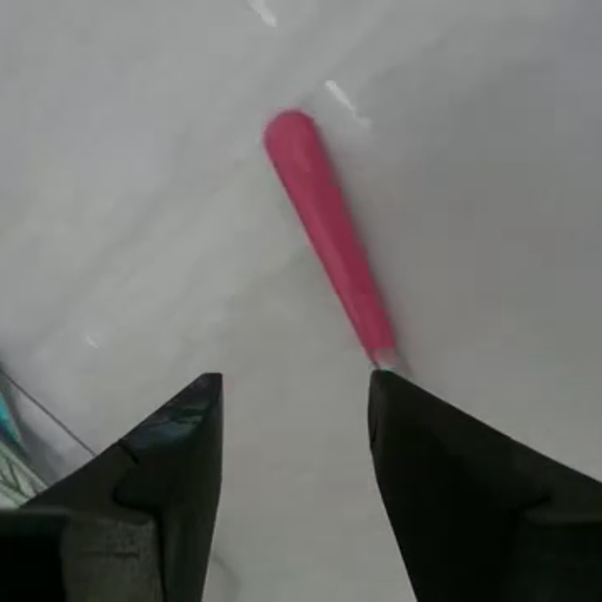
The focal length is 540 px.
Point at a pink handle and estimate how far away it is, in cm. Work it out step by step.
Location: (291, 136)
Edge pixels: (280, 114), (394, 361)
Size in pixels = sqrt((394 - 280)^2 + (361 - 114)^2) = 272 px
Actual size ≈ 10.0 cm
Distance = focal length * actual size / size in pixels = 540 * 10.0 / 272 = 19.9 cm
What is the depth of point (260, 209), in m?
0.203
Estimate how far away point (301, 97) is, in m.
0.186
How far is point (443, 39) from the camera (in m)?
0.168
